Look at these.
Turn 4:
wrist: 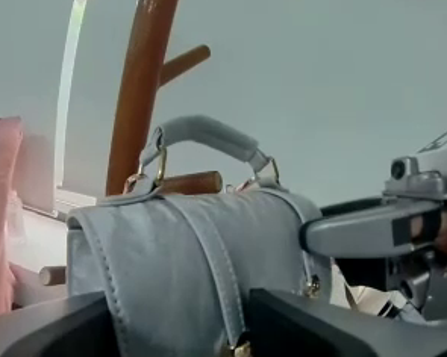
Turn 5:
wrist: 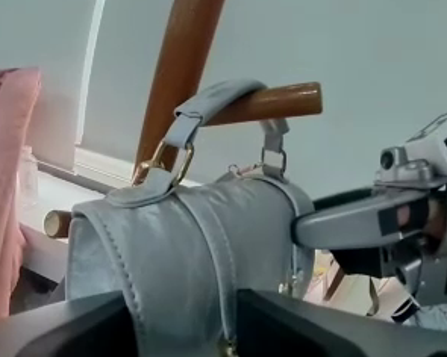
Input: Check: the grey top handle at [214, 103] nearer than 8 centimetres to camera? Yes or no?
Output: No
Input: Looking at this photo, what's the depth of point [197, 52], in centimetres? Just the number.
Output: 13.6
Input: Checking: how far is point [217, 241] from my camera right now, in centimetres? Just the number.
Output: 9.4
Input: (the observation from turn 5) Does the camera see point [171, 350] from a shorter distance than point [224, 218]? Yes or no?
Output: Yes
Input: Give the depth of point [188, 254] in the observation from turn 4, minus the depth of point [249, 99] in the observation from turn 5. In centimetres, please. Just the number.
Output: -3.5
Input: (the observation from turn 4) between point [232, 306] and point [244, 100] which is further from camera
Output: point [244, 100]
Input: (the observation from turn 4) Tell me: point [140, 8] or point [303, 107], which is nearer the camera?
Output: point [140, 8]
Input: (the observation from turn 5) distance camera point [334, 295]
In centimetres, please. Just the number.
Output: 70.9
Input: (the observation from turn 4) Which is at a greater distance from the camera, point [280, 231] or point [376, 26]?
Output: point [376, 26]
